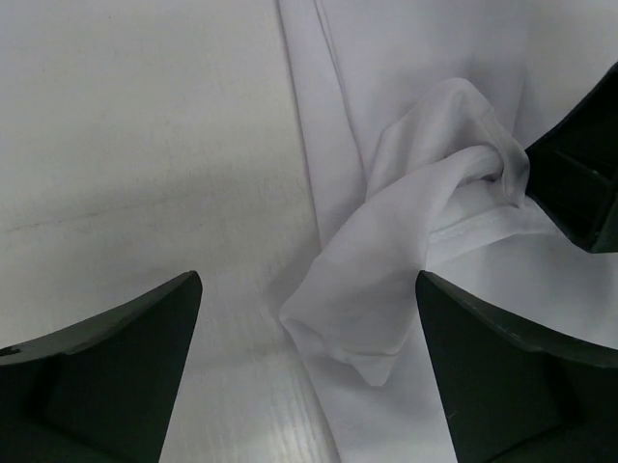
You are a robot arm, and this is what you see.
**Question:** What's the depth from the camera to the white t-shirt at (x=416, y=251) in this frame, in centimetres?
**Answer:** The white t-shirt at (x=416, y=251) sits about 14.7 centimetres away.

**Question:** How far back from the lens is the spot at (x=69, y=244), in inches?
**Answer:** Depth: 7.2 inches.

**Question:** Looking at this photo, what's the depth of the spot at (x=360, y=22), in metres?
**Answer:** Its depth is about 0.218 metres.

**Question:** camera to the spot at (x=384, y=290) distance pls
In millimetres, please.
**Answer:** Depth: 154 millimetres.

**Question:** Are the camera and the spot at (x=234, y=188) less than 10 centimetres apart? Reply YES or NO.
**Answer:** NO

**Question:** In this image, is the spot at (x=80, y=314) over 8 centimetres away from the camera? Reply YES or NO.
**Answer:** YES

